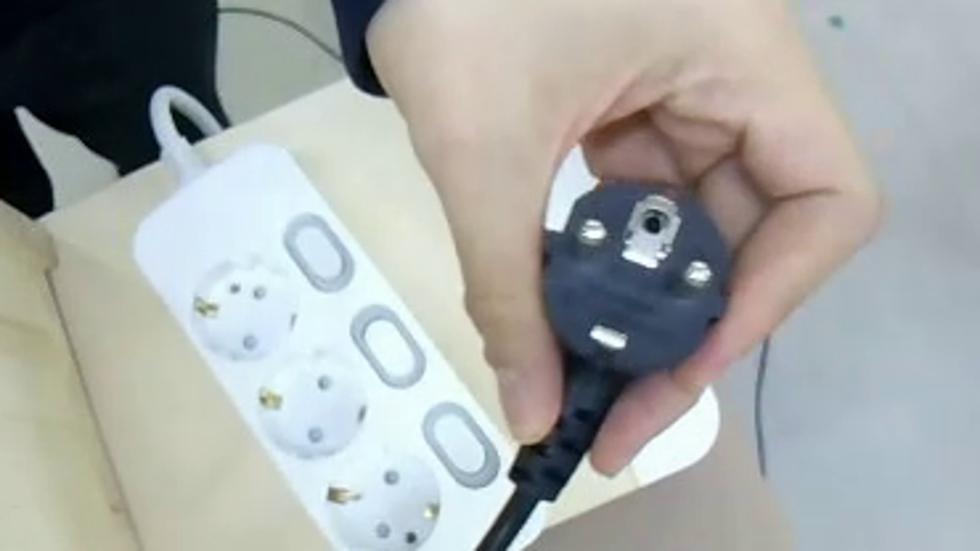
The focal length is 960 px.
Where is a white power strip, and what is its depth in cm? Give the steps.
Pixel: (388, 451)
Endpoints: (257, 434), (414, 321)
Size in pixels = √((414 − 257)² + (434 − 321)²) = 193 px
True size ≈ 6.6 cm
Distance = focal length × true size / size in pixels = 960 × 6.6 / 193 = 32.8 cm
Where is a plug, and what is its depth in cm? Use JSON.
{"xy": [639, 260], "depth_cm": 17.1}
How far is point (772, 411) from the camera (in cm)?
131.3
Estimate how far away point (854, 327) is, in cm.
132.2
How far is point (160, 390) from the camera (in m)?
0.37
